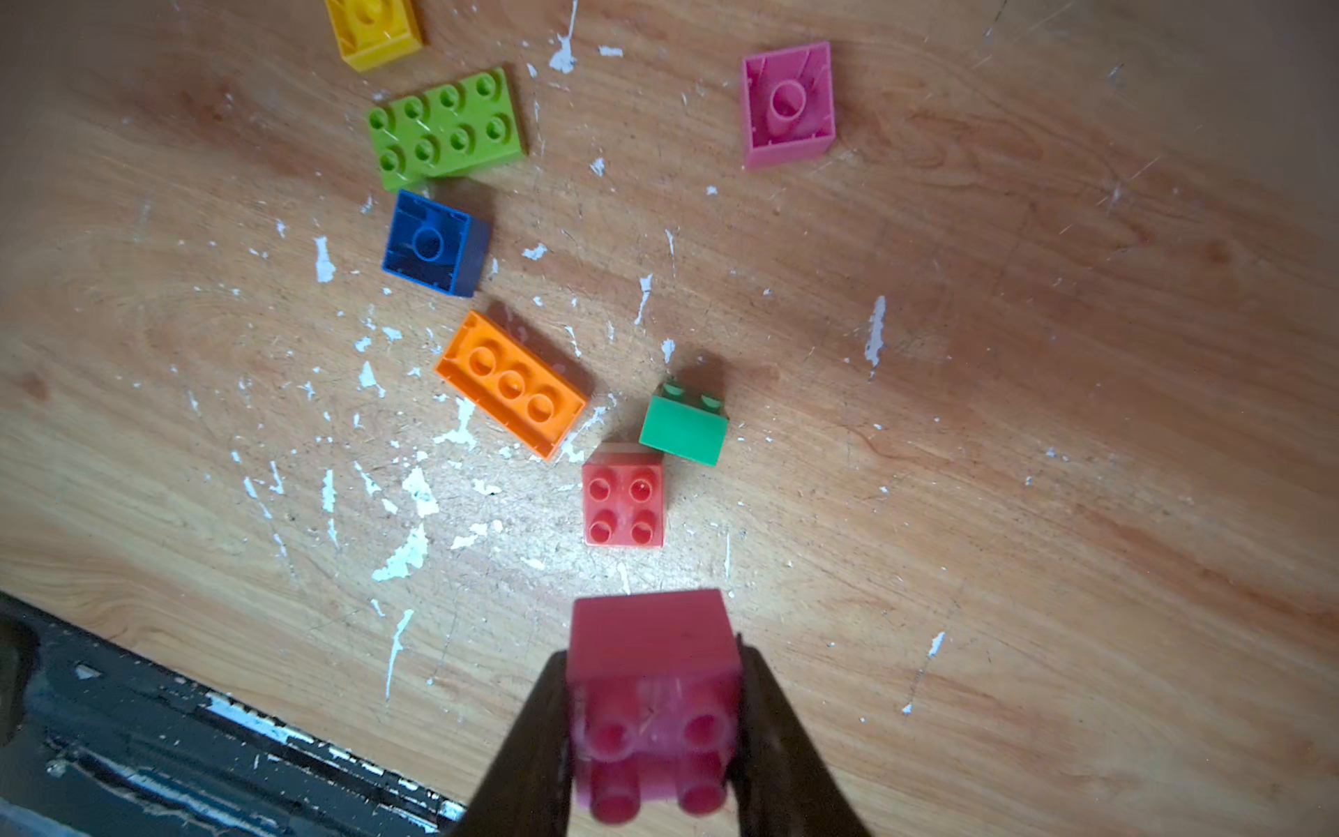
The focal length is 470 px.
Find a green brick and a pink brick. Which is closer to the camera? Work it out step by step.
Green brick: at (684, 428), depth ≈ 18.5 cm
Pink brick: at (651, 695), depth ≈ 8.1 cm
Comparison: 8.1 < 18.5
Closer to the camera: pink brick
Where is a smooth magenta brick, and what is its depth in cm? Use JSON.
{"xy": [649, 629], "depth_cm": 8.9}
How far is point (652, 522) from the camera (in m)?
0.184
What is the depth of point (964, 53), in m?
0.189
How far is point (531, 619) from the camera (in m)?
0.236
